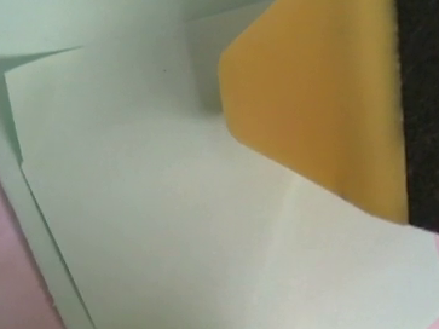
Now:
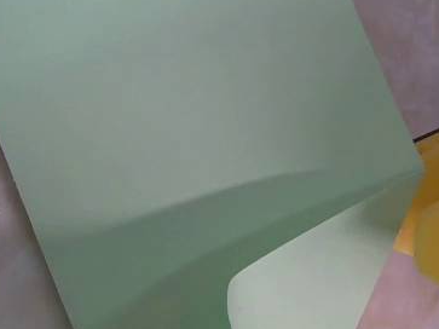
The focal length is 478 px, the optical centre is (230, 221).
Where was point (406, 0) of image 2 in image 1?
out of view
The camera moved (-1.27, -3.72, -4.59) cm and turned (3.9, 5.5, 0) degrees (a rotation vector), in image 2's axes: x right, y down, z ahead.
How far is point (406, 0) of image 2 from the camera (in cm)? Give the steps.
Match in image 1: out of view, so can't triangulate
Depth by eye ≈ 21.4 cm
